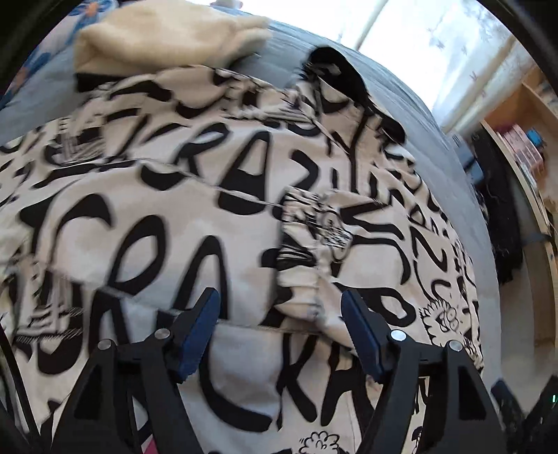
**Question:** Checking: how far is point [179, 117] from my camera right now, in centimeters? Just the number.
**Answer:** 18

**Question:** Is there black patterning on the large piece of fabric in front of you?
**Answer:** Yes, the fabric has black patterning on it.

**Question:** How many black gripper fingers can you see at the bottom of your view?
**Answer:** I can see two black gripper fingers.

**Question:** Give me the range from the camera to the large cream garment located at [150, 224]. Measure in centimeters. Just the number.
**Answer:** 13

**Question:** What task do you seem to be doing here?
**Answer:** I seem to be folding or arranging a patterned garment laid out on a bed.

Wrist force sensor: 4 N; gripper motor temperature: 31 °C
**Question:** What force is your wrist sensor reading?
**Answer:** 4 N

